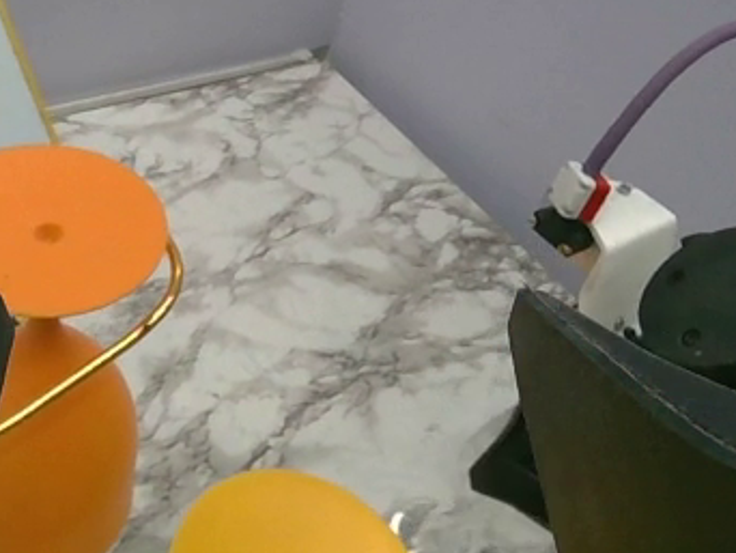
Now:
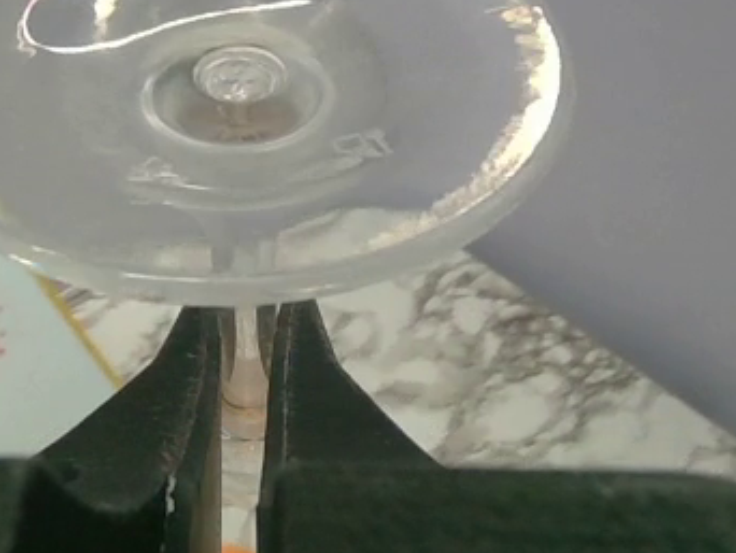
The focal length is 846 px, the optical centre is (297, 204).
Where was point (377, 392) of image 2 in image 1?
[324, 266]
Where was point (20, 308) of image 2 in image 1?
out of view
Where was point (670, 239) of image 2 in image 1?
[645, 180]
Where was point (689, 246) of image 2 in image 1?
[663, 188]
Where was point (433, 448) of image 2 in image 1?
[366, 324]
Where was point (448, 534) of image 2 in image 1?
on the gripper
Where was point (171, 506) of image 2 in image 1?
on the gripper
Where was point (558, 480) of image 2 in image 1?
on the gripper
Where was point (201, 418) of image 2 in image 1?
on the gripper
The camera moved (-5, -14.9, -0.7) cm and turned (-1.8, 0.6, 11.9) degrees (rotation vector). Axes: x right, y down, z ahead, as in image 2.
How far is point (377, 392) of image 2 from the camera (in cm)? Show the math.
Match in image 1: (324, 266)
Lens distortion: small
With the camera's turn undone = (324, 266) rotated by (1.8, -0.6, -11.9) degrees = (325, 234)
Disparity in y = 234 - 392 = -158 px
Pixels from centre = 234 - 204 = 30 px
Depth = (focal length * move down - pixels from centre * move ahead) / disparity = (846 * (-14.9) - 30 * (-0.7)) / (-158) = (-12605.4 - (-21)) / (-158) = -12584.4 / (-158) = 79.6 cm
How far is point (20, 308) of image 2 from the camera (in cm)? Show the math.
Match in image 1: out of view, so can't triangulate
Depth ≈ 58.9 cm
